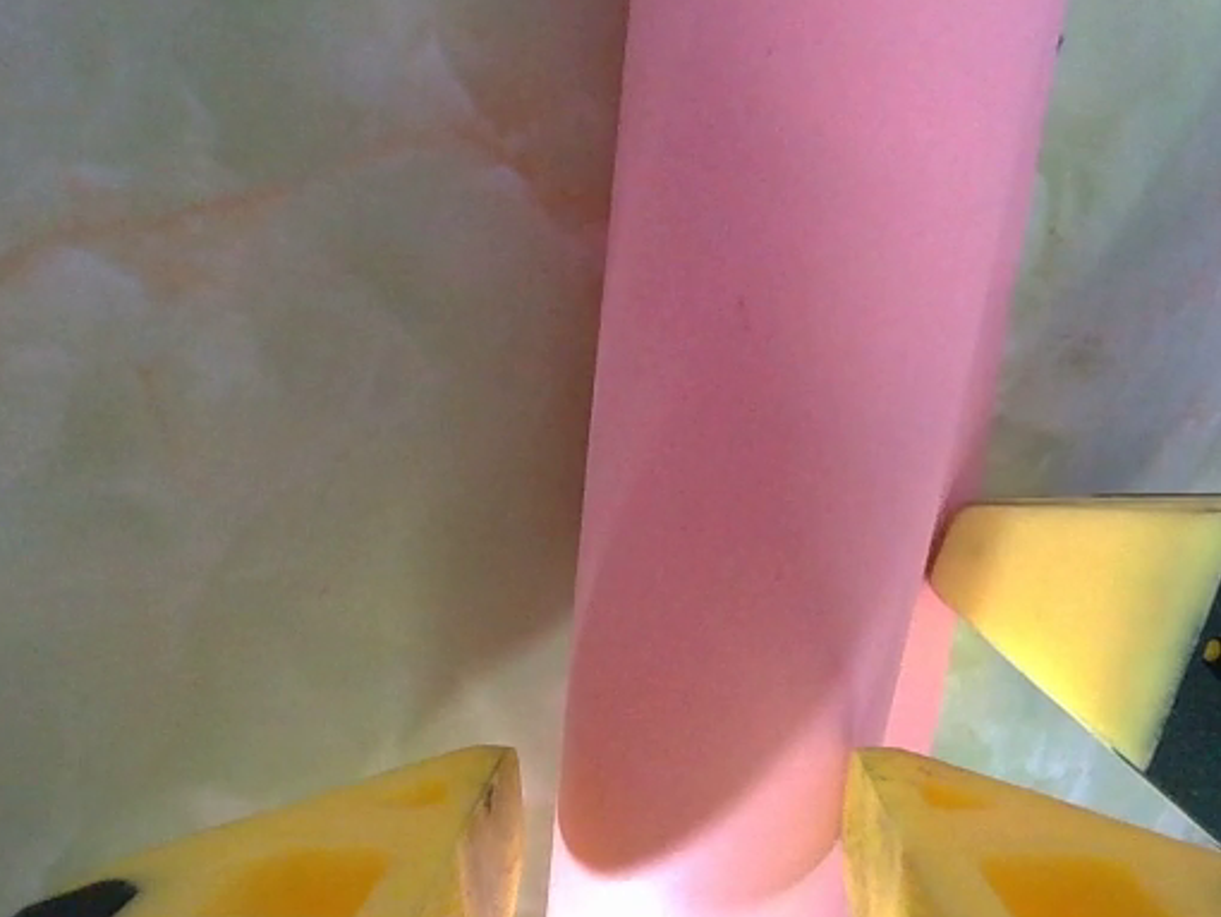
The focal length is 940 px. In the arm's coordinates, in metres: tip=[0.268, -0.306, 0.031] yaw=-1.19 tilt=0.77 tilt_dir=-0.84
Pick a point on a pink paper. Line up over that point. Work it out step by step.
Pink paper: pixel (843, 34)
Spot straight below the gripper: (672, 728)
Offset right in the picture ≈ 0.014 m
Offset up in the picture ≈ 0.067 m
Picture right, in the arm's axes = (cos(yaw), sin(yaw)) = (cos(-1.19), sin(-1.19)) = (0.372, -0.928)
Picture up, in the arm's axes = (-sin(yaw), cos(yaw)) = (0.928, 0.372)
Move = offset right × picture right + offset up × picture up = 0.014 × (0.372, -0.928) + 0.067 × (0.928, 0.372) = (0.067, 0.012) m
Goal = tip + move = (0.268, -0.306) + (0.067, 0.012) = (0.335, -0.294) m
Length of the move = √(0.067² + 0.012²) = 0.068 m
Lined up to begin with (within 0.02 m)? 0.068 ≥ 0.02, so no
